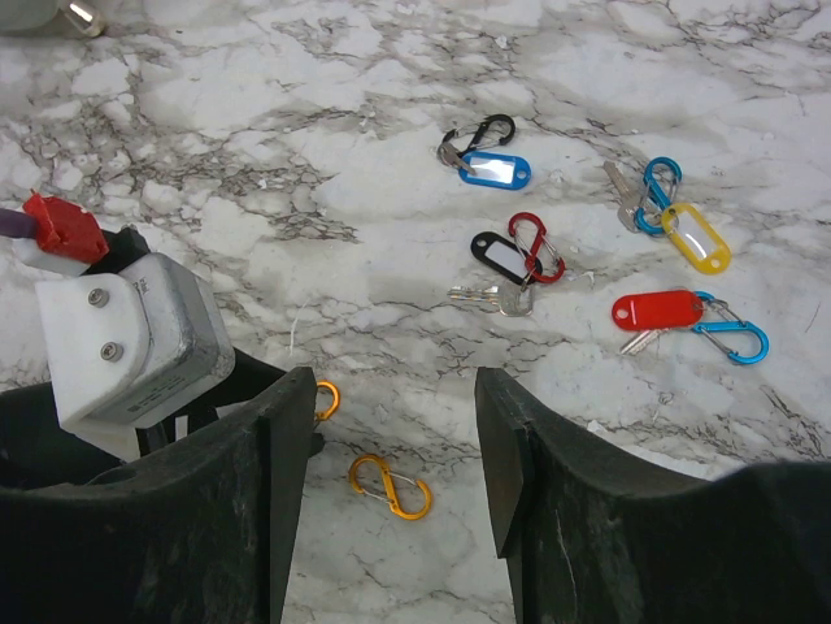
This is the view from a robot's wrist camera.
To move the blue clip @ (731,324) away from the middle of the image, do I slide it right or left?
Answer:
Right.
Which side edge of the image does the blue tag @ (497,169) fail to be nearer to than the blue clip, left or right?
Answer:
Right.
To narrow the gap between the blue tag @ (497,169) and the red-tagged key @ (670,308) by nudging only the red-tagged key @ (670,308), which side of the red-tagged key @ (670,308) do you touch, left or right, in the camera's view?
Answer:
Right.
